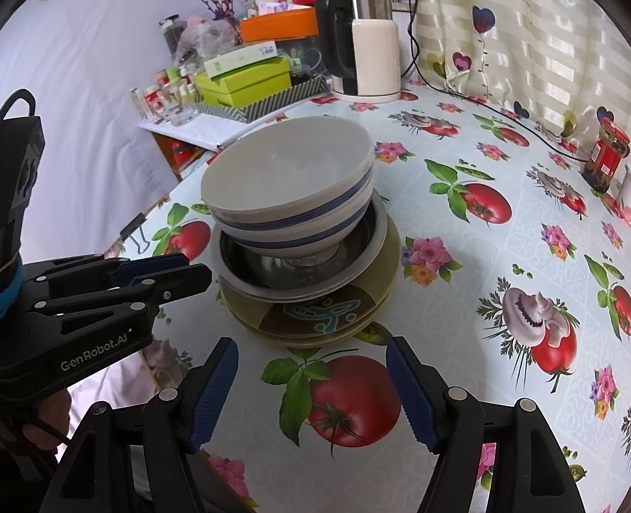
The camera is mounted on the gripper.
quick check: point (96, 258) or point (134, 346) closer to cam? Tell me briefly.
Point (96, 258) and point (134, 346) differ in depth, and the closer of them is point (134, 346).

quick check: point (246, 93) or point (195, 419) closer to cam? Tell me briefly.
Point (246, 93) and point (195, 419) differ in depth, and the closer of them is point (195, 419).

quick check: point (466, 400) or point (425, 115) closer to cam? Tell me briefly.
Point (466, 400) and point (425, 115) differ in depth, and the closer of them is point (466, 400).

Say the depth of point (362, 401). Tell me briefly.
Point (362, 401) sits 0.160 meters from the camera.

